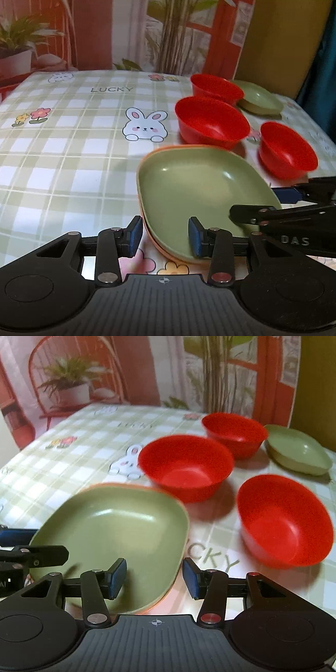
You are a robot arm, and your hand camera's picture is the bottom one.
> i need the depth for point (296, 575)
Point (296, 575) sits about 6.6 inches away.
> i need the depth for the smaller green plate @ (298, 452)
The smaller green plate @ (298, 452) sits about 13.3 inches away.
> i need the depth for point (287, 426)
Point (287, 426) sits about 17.0 inches away.
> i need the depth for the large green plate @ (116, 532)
The large green plate @ (116, 532) sits about 7.5 inches away.
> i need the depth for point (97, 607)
Point (97, 607) sits about 2.3 inches away.
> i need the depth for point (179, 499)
Point (179, 499) sits about 8.6 inches away.
